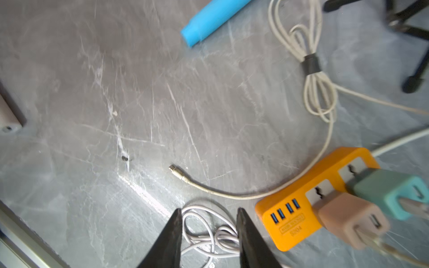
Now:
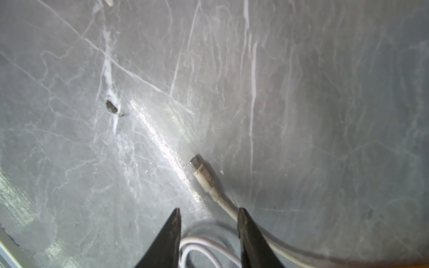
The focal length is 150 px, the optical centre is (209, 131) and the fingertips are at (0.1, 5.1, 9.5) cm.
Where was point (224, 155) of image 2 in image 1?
[185, 159]
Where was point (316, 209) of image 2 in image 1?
[238, 166]
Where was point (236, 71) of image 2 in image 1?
[177, 120]
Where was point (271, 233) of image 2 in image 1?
[223, 190]
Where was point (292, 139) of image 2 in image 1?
[212, 138]
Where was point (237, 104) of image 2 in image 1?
[182, 133]
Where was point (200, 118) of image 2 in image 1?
[168, 146]
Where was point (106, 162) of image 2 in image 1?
[127, 188]
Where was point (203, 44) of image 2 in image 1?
[159, 115]
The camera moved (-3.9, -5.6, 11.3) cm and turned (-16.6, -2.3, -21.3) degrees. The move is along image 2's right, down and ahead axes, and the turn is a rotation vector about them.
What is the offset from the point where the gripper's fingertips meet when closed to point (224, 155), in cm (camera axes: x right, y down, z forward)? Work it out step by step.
In image 1: (185, 159)
Lens distortion: small
With the camera's turn undone = (185, 159) rotated by (16.6, 2.3, 21.3) degrees = (191, 107)
Shift in y = 107 − 155 = -48 px
Pixels from centre = 107 − 131 = -24 px
Depth = (focal length × move down − pixels from centre × move ahead) ÷ shift = (150 × (-5.6) − (-24) × 11.3) ÷ (-48) = (-840 − (-271.2)) ÷ (-48) = -568.8 ÷ (-48) = 11.8 cm
Right of the camera = (x − centre x) × depth ÷ focal length = (224 − 209) × 11.8 ÷ 150 = 1.2 cm
Down from the camera = (y − centre y) × depth ÷ focal length = (155 − 131) × 11.8 ÷ 150 = 1.9 cm
From the fingertips = (right, down, depth) − fingertips = (1.2, 1.9, 11.8) − (0.1, 5.1, 9.5) = (1.1, -3.2, 2.3) cm
If I closed now, would that point be between the fingertips? no
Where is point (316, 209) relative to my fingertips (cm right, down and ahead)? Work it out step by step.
In image 1: (238, 166)
Lens distortion: small
With the camera's turn undone = (238, 166) rotated by (16.6, 2.3, 21.3) degrees = (237, 132)
Shift in x = 237 − 316 = -79 px
Pixels from centre = 237 − 209 = 28 px
Depth = (focal length × move right − pixels from centre × move ahead) ÷ shift = (150 × (-3.9) − 28 × 11.3) ÷ (-79) = (-585 − 316.4) ÷ (-79) = -901.4 ÷ (-79) = 11.4 cm
Right of the camera ≈ 8.1 cm
Down from the camera ≈ 5.6 cm
From the fingertips = (right, down, depth) − fingertips = (8.1, 5.6, 11.4) − (0.1, 5.1, 9.5) = (8.0, 0.5, 1.9) cm
If I closed now, would that point be between the fingertips? no
